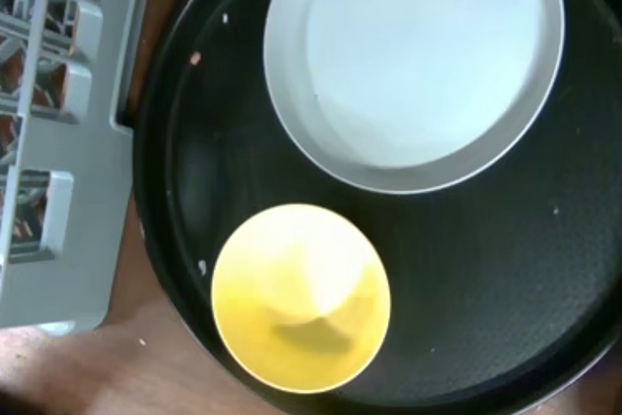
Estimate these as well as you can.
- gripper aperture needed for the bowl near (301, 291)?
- 4.5 in
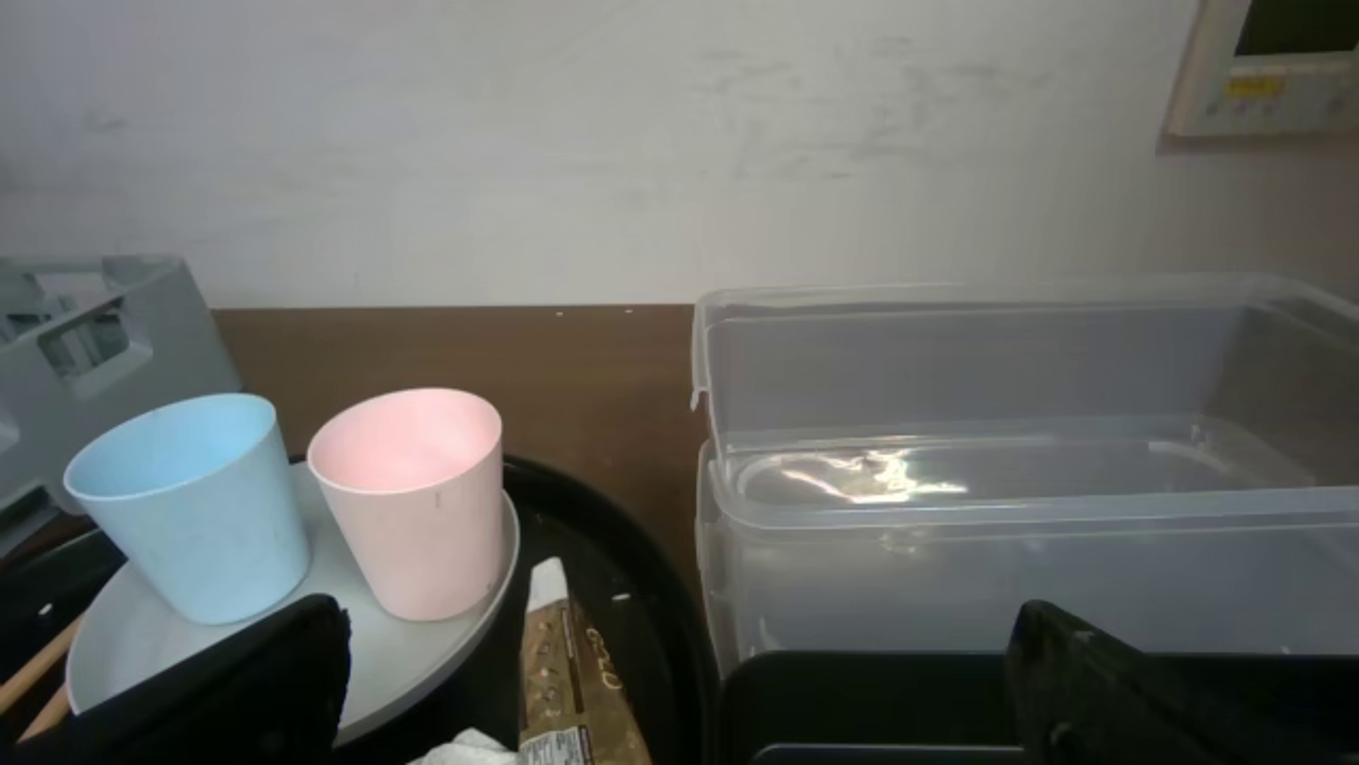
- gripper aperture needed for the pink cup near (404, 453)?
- 2.6 in
